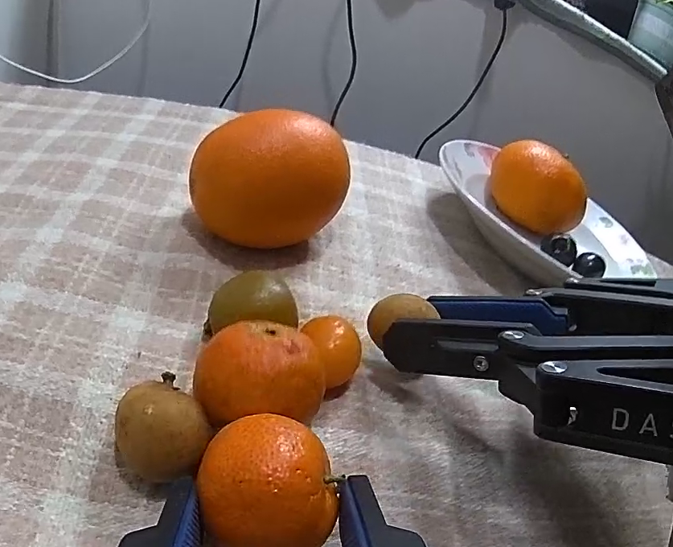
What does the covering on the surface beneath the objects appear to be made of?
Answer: The covering appears to be made of woven fabric.
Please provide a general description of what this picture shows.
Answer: The picture shows several fruits on a checked cloth, a dish holding more fruit, and robotic grippers reaching in from the bottom and right edges.
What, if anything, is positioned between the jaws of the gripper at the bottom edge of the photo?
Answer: A round orange citrus fruit with a small stem is between the jaws.
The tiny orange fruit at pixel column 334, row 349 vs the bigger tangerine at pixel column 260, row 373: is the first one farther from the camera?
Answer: Yes
